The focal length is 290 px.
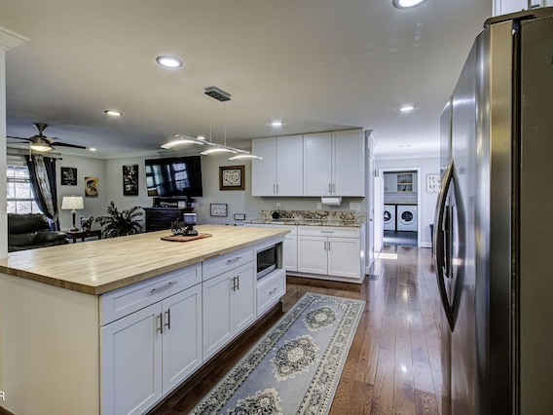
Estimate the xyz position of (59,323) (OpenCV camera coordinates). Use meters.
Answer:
(-1.10, 0.59, 1.47)

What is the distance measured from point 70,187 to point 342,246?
6469 mm

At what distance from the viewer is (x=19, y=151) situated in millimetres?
5963

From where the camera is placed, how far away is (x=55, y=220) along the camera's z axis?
650cm

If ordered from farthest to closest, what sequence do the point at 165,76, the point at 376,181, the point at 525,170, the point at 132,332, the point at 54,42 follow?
the point at 376,181
the point at 165,76
the point at 54,42
the point at 132,332
the point at 525,170

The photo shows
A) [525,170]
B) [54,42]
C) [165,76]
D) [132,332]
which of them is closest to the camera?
[525,170]

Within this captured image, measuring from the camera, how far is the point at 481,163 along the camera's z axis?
32.3 inches

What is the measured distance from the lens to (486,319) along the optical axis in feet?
2.61

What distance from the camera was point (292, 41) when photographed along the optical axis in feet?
6.44

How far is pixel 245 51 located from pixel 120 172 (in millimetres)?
6651

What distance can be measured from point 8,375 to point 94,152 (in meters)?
6.46

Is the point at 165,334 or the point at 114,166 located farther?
the point at 114,166

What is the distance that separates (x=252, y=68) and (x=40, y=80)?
6.45ft

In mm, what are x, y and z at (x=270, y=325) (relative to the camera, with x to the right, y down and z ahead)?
(-64, 1169, 2902)

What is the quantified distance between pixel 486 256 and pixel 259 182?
15.2 feet

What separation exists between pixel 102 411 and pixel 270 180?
418cm

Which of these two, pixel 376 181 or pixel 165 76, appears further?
pixel 376 181

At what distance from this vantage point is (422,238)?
7.36 meters

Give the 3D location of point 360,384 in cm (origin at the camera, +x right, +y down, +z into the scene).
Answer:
(58, 122, 203)

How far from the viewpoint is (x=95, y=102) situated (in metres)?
3.26

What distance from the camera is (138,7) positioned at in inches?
63.1

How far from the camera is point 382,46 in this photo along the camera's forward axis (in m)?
2.04

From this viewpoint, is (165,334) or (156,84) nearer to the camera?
(165,334)
